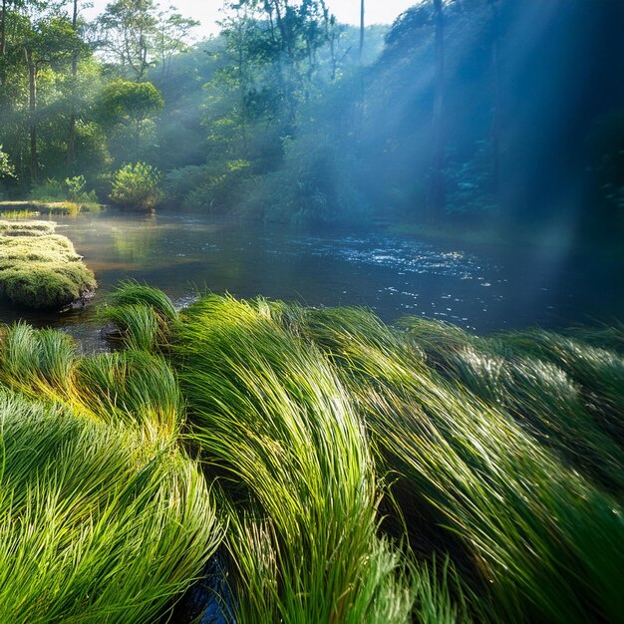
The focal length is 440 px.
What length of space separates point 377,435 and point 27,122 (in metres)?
33.3

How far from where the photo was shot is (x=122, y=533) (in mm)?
1183

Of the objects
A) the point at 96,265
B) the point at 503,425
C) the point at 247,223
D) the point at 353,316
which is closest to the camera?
the point at 503,425

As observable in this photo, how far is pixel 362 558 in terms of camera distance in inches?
43.9

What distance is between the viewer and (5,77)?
950 inches

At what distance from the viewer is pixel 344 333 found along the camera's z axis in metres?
3.08

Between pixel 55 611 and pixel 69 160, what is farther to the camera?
pixel 69 160

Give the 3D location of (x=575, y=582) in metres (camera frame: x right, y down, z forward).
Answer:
(0.65, 0.67, 1.07)

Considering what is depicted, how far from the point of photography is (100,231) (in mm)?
11719

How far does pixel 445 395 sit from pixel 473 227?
42.6 ft

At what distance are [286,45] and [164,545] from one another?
24.3 m

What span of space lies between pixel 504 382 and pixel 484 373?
0.38 feet

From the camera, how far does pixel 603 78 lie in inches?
456

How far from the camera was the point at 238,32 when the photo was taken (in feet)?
84.8

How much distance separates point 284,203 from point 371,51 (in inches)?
1249

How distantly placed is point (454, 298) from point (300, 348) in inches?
156

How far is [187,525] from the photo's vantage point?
4.42 ft

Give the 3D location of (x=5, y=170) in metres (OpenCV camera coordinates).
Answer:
(-8.25, -3.80, 11.76)

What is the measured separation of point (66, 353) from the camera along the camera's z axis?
2902mm

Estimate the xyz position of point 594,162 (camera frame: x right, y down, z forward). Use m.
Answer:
(6.37, -3.36, 9.84)

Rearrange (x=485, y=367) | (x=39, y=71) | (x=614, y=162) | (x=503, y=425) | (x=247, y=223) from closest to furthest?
(x=503, y=425) → (x=485, y=367) → (x=614, y=162) → (x=247, y=223) → (x=39, y=71)

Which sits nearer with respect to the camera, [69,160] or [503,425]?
[503,425]

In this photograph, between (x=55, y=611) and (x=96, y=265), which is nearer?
(x=55, y=611)
